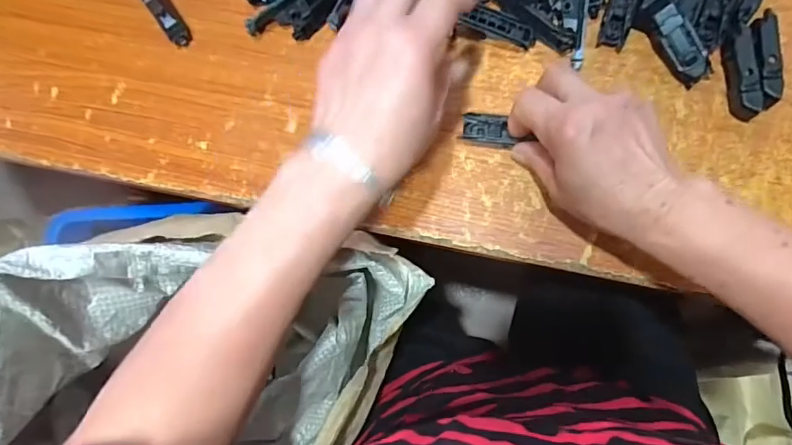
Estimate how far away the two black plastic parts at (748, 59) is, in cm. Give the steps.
Opposite edges: (742, 23), (754, 118)
Physical size ≈ 7.0 cm
Apparent size = sqrt((754 - 742)^2 + (118 - 23)^2) = 96 px
Focal length ≈ 480 px
Distance from the camera = focal length * physical size / apparent size = 480 * 7.0 / 96 = 35.0 cm
